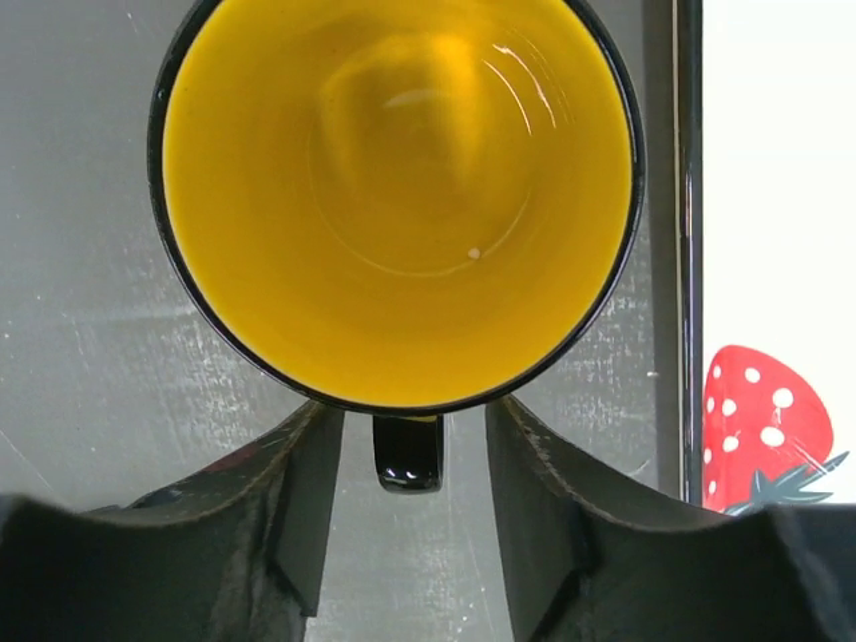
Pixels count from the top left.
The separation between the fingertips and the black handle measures 2.8 cm.
